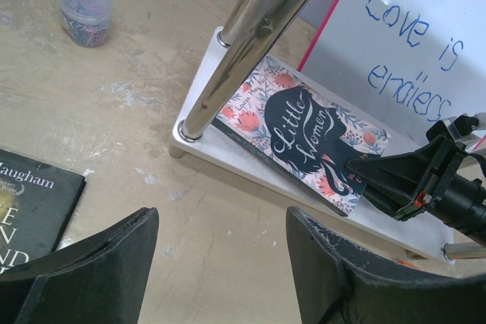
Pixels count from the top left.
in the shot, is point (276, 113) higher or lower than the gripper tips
higher
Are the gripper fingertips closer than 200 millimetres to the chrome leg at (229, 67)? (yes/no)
yes
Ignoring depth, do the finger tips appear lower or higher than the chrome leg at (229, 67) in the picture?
lower
